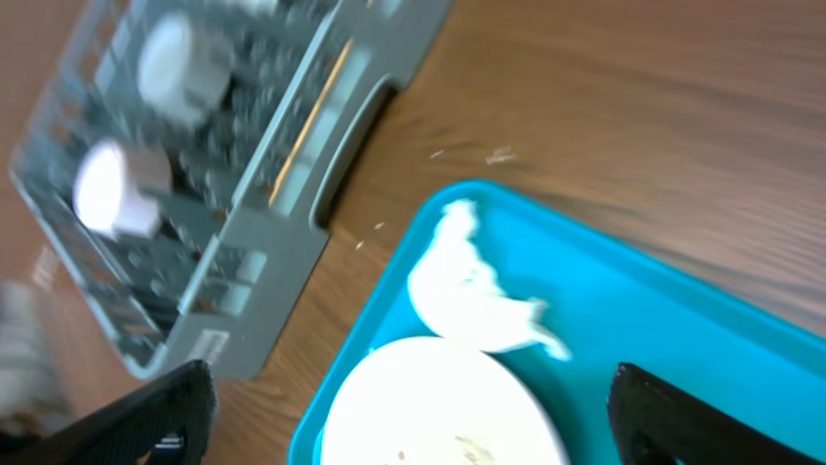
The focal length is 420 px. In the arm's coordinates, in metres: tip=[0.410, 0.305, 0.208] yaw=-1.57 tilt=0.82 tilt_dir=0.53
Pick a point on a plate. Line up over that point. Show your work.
Plate: pixel (431, 407)
Spot straight below the gripper: (563, 355)
Offset right in the image ~ -0.093 m
Offset up in the image ~ -0.038 m
Image right, in the arm's axes = (cos(yaw), sin(yaw)) = (cos(-1.57), sin(-1.57)) = (0.001, -1.000)
Image up, in the arm's axes = (-sin(yaw), cos(yaw)) = (1.000, 0.001)
Move = offset right * image right + offset up * image up = -0.093 * (0.001, -1.000) + (-0.038) * (1.000, 0.001) = (-0.038, 0.093) m
Target = tip + move = (0.410, 0.305) + (-0.038, 0.093) = (0.372, 0.398) m
Length of the move = sqrt((-0.038)**2 + 0.093**2) = 0.100 m
Lined up before moving (within 0.02 m)? 0.100 >= 0.02, so no
